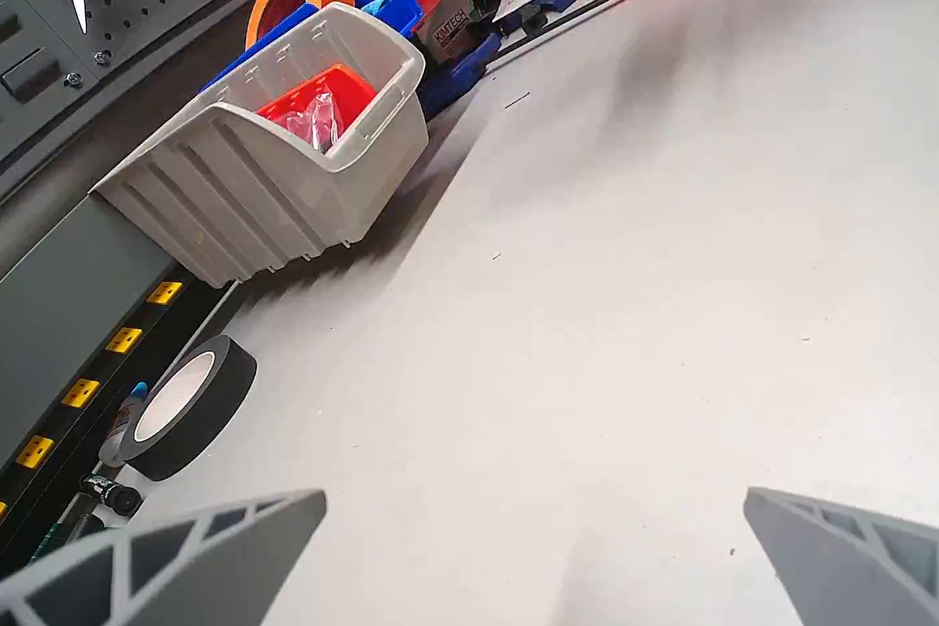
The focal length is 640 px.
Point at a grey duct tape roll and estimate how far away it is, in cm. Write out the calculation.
Pixel: (189, 407)
Endpoints: (137, 469), (240, 347)
Apparent size = √((240 − 137)² + (469 − 347)²) = 160 px
Physical size ≈ 10.4 cm
Depth = focal length × physical size ÷ apparent size = 640 × 10.4 ÷ 160 = 41.6 cm
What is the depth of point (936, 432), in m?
0.150
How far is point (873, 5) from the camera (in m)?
0.314
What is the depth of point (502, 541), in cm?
20.6
